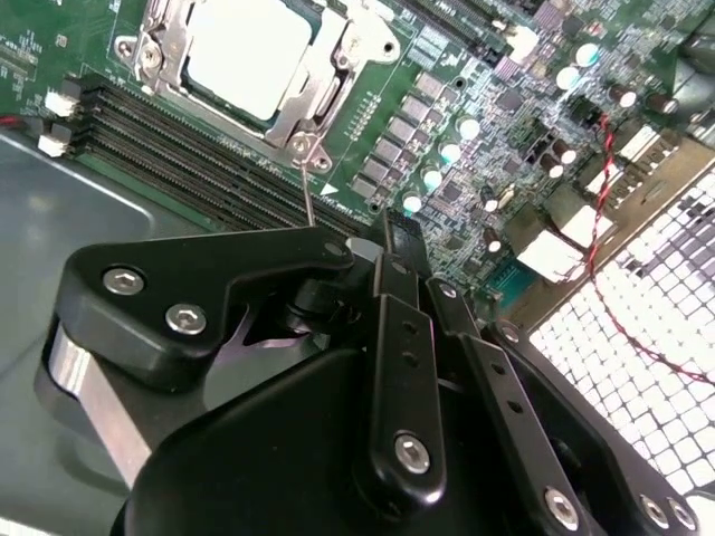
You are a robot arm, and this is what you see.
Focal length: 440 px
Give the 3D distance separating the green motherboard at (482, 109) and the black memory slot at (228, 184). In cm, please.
around 12.0 centimeters

